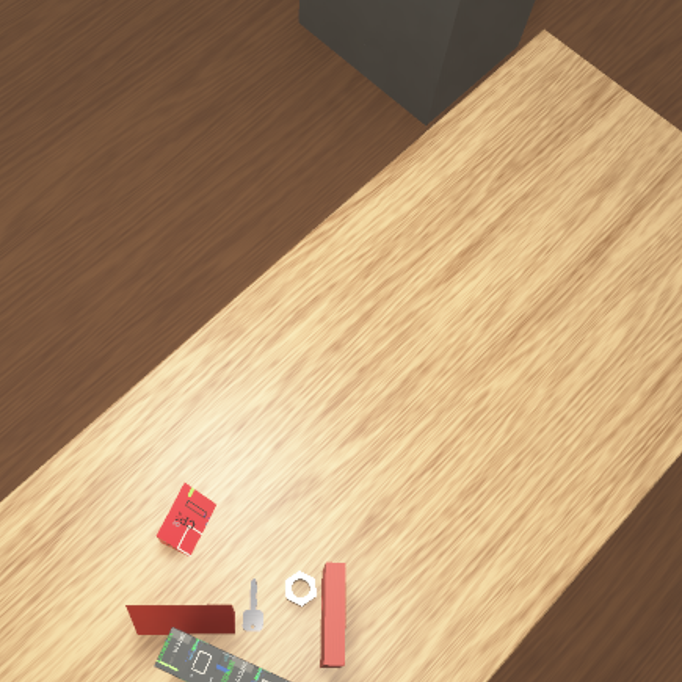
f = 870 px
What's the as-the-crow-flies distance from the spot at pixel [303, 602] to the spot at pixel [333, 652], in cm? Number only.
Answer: 8
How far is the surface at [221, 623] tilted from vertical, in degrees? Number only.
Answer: 13
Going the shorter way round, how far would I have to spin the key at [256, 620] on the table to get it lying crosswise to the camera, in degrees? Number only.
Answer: 90
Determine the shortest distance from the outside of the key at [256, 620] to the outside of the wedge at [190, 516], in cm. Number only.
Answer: 7
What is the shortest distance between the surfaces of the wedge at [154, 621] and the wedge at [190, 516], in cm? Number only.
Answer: 6
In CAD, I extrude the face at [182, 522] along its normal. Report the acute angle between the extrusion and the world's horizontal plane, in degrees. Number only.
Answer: 42
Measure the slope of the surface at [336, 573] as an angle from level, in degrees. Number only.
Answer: 0
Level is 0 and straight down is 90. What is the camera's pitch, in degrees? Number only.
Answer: 67
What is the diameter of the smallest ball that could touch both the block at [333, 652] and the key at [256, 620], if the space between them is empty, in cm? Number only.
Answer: 6
